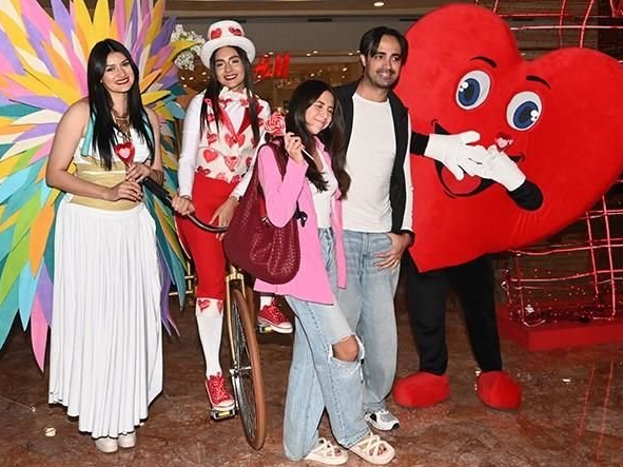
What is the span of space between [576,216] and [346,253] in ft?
3.87

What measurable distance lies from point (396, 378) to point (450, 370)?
1.03ft

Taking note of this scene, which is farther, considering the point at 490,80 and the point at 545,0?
the point at 545,0

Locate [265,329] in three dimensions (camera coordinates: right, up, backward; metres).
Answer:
(-0.25, -0.51, -3.87)

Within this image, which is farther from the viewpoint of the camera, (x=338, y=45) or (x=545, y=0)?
(x=338, y=45)

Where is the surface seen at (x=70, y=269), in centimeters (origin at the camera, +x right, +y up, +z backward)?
(-93, -14, -270)

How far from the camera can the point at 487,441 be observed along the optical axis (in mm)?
3050

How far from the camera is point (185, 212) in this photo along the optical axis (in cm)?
263

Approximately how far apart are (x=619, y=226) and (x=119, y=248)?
7.10 metres

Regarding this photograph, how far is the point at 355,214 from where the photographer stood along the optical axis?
106 inches

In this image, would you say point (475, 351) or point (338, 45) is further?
point (338, 45)

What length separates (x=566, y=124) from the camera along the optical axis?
321 centimetres

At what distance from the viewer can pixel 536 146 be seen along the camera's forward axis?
324 cm

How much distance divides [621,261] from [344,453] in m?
4.50

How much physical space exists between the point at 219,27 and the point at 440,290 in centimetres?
147

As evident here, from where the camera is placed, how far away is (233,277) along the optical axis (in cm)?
306

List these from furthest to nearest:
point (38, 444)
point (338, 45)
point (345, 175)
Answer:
point (338, 45) → point (38, 444) → point (345, 175)

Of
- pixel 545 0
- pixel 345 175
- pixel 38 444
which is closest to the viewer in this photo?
pixel 345 175

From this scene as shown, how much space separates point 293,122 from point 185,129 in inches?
30.2

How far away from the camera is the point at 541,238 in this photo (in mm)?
3318

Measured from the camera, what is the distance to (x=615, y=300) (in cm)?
431

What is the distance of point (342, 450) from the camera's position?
9.38 feet

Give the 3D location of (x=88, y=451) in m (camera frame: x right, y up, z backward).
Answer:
(-0.93, -0.91, -2.96)
